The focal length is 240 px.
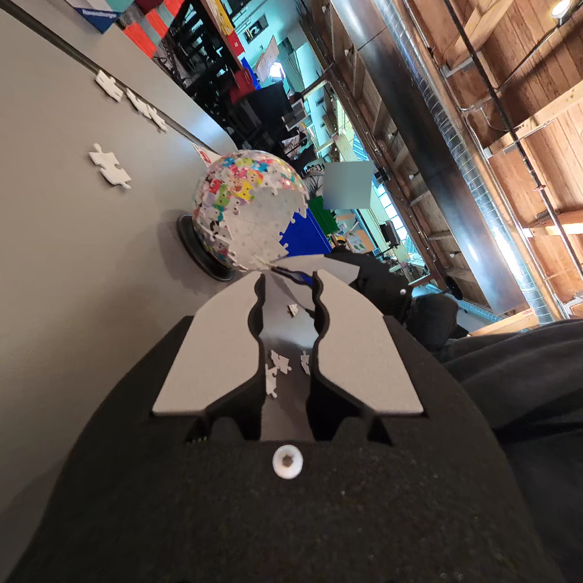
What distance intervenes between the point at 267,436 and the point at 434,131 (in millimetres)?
4558

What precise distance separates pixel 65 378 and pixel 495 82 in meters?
4.702

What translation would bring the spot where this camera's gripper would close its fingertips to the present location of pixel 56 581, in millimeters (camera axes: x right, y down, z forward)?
(-33, 52, -107)

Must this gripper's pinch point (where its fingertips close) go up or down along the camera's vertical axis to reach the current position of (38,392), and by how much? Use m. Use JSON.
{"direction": "down", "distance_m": 0.052}

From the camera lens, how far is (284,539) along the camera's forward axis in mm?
40

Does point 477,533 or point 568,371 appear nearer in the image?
point 477,533

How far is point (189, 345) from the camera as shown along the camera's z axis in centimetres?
8.1

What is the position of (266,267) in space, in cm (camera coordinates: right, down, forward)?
(-2.7, -2.7, 26.9)

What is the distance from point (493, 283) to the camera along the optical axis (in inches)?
154.51

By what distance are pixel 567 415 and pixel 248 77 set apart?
3.229 m

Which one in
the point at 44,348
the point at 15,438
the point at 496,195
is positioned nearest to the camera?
the point at 15,438

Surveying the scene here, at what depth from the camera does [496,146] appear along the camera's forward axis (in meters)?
3.113

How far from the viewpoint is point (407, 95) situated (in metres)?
3.553

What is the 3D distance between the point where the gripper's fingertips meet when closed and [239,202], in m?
0.104

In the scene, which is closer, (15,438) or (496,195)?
(15,438)

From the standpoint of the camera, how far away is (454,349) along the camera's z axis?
0.350m

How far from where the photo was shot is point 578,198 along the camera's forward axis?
287.1 centimetres

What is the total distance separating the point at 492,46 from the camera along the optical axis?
285.6 centimetres

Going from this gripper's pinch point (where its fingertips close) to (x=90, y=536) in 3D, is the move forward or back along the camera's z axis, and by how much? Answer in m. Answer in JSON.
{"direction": "back", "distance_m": 0.103}

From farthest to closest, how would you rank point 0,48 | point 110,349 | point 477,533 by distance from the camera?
point 0,48 → point 110,349 → point 477,533

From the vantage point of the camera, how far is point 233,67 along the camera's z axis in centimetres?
262.4

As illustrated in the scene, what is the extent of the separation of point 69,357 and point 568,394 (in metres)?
0.398

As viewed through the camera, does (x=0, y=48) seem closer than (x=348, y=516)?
No

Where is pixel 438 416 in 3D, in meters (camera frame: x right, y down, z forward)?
(0.037, 0.031, 0.061)

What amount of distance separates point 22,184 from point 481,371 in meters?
0.442

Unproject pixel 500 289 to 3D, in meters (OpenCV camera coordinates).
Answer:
(3.333, -0.027, 3.894)

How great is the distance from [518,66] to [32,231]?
443.9 centimetres
